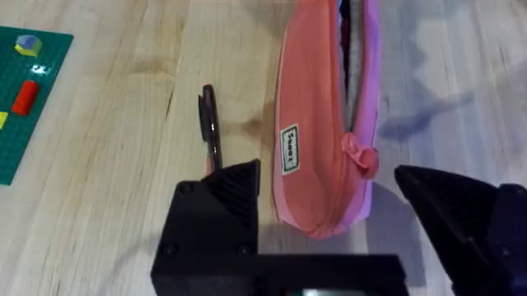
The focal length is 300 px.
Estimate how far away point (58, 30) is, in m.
0.32
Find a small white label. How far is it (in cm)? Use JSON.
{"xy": [290, 132], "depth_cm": 23.2}
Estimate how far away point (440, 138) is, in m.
0.28
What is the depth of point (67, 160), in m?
0.27
